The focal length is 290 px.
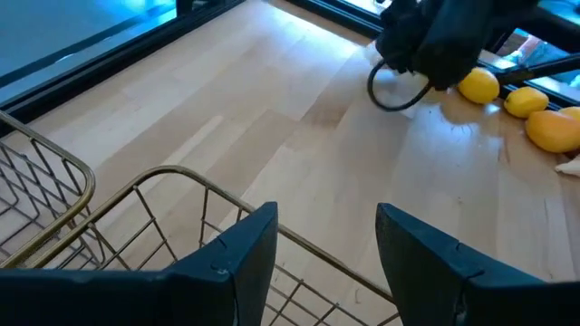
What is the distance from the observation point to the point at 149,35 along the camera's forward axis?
0.419 metres

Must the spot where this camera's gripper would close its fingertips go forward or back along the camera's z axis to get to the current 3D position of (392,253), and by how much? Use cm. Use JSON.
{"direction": "back", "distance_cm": 2.6}

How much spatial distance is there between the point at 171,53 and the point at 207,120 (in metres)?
0.145

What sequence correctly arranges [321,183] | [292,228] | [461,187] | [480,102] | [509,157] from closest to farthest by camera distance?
[292,228] → [321,183] → [461,187] → [509,157] → [480,102]

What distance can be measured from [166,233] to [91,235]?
61mm

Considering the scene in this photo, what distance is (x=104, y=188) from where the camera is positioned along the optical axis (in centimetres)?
28.5

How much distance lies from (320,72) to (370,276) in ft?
1.065

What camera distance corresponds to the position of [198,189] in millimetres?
307

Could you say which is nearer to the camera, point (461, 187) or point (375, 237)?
point (375, 237)

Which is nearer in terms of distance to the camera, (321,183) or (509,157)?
(321,183)

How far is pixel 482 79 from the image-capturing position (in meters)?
0.486

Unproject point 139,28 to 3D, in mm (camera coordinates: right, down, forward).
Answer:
(-225, -201, 426)

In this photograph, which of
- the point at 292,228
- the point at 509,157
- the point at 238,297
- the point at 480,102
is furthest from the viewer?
the point at 480,102

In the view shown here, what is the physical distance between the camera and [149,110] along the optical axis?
14.07 inches

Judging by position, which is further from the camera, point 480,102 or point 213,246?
point 480,102

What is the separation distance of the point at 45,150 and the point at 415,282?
0.365m

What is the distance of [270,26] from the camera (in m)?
0.532

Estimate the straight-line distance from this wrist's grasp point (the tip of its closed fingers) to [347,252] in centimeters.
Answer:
20.6

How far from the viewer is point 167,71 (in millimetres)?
405

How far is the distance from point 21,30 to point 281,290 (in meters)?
2.160

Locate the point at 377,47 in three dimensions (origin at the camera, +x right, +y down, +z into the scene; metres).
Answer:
(0.114, -0.159, 0.393)

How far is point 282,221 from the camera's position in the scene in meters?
0.305

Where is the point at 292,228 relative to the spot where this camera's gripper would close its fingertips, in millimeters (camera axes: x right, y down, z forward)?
(-11, 46, 193)

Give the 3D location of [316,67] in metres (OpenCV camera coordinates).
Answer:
(0.040, -0.163, 0.485)

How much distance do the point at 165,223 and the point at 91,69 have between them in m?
0.225

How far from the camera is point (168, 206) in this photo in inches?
11.38

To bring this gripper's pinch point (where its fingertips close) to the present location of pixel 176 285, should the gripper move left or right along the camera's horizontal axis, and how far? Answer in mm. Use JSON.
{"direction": "left", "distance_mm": 26}
